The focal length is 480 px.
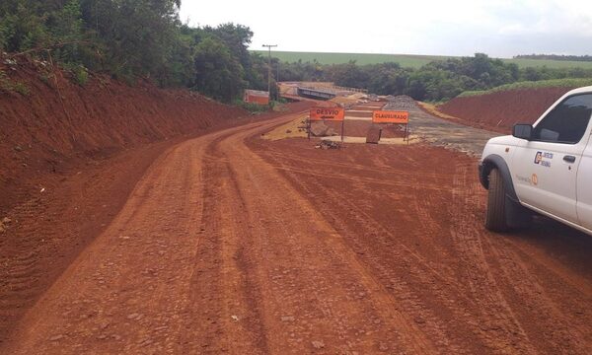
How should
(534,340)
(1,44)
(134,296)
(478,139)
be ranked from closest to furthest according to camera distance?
(534,340)
(134,296)
(1,44)
(478,139)

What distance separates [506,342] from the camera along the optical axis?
11.8 ft

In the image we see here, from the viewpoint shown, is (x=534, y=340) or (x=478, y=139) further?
(x=478, y=139)

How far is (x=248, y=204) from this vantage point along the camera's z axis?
815 centimetres

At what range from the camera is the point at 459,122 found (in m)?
36.7

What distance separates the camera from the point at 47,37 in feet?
56.6

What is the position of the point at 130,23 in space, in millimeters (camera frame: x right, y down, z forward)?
(-8796, -8218, 25344)

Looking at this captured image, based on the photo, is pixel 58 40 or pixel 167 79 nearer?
pixel 58 40

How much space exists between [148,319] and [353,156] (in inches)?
472

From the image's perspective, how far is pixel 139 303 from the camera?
4.26 meters

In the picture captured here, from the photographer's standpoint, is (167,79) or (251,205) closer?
(251,205)

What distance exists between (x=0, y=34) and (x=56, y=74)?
9.75ft

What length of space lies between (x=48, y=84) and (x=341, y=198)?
1179 centimetres

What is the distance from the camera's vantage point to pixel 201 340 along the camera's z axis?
11.9ft

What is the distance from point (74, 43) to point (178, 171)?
11.0m

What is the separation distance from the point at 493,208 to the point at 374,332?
3587 millimetres

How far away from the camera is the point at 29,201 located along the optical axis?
28.0 feet

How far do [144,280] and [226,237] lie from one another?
1.61 m

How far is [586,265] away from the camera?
530 centimetres

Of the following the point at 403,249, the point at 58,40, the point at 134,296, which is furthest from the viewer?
the point at 58,40

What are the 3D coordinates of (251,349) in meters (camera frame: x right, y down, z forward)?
(-0.33, 1.27, 3.50)

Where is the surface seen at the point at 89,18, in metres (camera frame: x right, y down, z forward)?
(-10.63, -8.19, 24.48)

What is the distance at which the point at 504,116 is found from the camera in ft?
120
